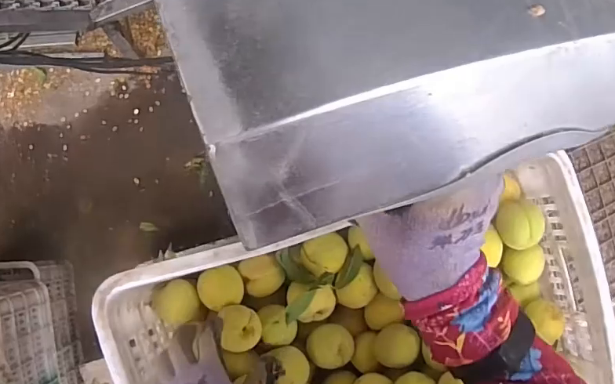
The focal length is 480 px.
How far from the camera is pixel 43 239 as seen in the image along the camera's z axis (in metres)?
1.45

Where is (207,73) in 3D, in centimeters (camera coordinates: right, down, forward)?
(-3.0, -3.6, 14.1)

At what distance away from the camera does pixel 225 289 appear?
1.948 ft

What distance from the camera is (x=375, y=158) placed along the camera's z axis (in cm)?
16.5

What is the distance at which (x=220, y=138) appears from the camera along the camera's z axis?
5.56 inches

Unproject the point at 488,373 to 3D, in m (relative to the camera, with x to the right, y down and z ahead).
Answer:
(0.130, 0.124, 0.307)

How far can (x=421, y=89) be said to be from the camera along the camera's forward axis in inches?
6.02

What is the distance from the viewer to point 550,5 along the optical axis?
0.16m

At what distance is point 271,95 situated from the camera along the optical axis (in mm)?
143

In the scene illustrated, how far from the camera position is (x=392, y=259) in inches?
12.17

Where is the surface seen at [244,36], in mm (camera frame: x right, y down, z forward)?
(-19, -49, 144)

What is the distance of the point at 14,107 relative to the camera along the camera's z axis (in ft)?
4.85
